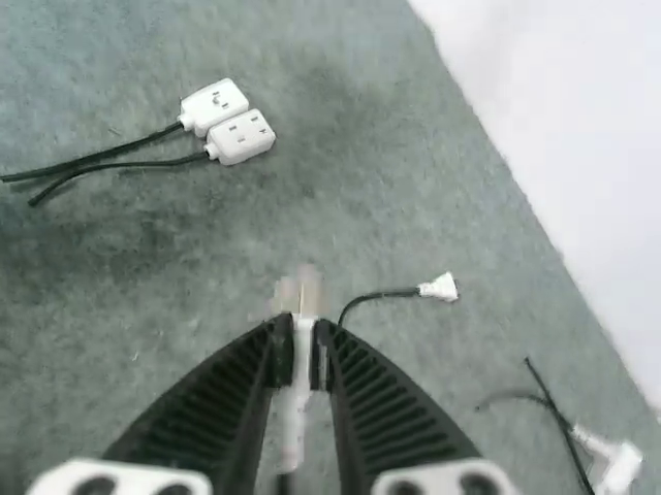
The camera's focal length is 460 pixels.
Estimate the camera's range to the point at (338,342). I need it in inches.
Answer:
4.9 inches
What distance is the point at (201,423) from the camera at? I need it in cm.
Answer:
8.8 centimetres
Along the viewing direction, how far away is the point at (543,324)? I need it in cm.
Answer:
47.8 centimetres
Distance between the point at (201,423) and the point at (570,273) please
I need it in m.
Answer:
0.530 metres
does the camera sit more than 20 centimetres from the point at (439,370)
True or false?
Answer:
true
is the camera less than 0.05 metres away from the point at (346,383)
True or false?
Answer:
false
